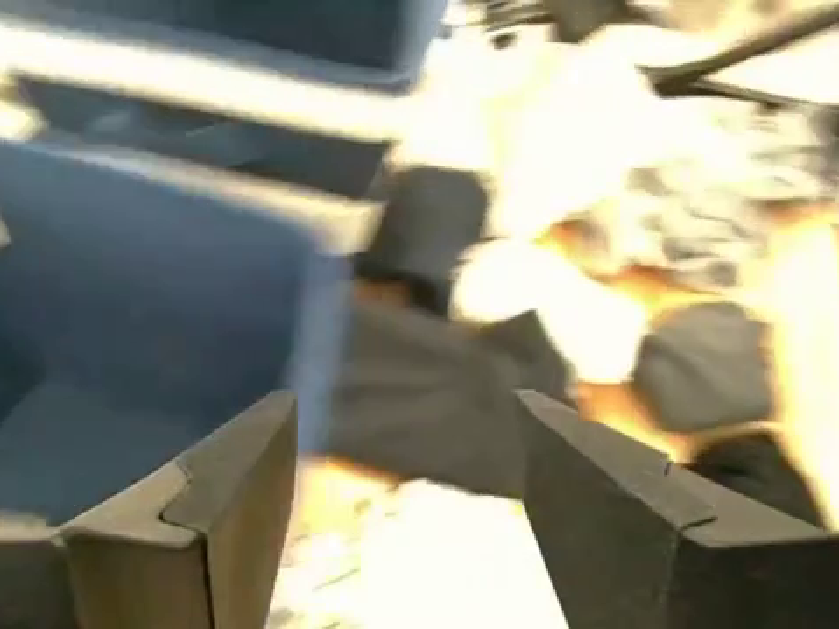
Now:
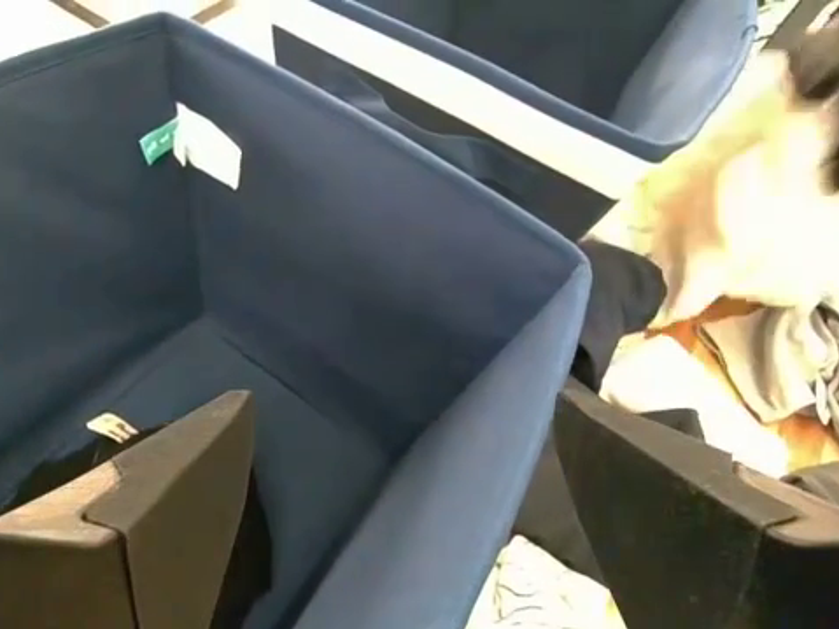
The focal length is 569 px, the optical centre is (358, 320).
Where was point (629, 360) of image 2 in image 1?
[472, 269]
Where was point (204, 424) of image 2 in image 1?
on the gripper
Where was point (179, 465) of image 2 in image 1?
on the gripper
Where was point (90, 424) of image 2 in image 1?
out of view
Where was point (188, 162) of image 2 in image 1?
out of view
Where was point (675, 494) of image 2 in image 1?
on the gripper
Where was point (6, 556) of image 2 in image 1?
on the gripper
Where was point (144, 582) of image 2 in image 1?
on the gripper
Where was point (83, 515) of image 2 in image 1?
on the gripper
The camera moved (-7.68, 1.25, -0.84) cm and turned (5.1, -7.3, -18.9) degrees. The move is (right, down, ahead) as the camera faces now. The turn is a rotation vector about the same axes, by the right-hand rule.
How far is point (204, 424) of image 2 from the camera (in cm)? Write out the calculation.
In image 1: it moves with the camera, so can't triangulate
Estimated depth: about 8.8 cm
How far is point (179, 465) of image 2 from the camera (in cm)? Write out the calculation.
In image 1: it moves with the camera, so can't triangulate
Estimated depth: about 7.4 cm
